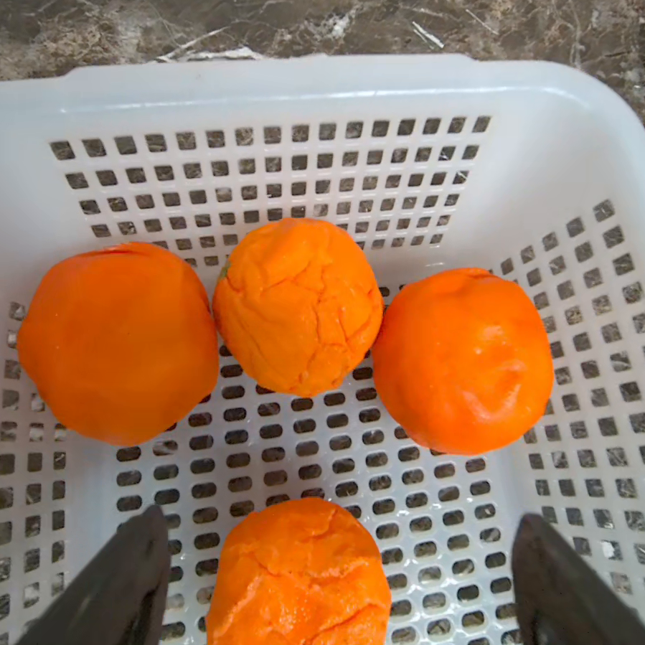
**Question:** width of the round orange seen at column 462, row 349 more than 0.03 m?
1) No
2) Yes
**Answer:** 2)

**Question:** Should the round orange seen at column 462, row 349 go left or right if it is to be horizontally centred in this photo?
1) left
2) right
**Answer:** 1)

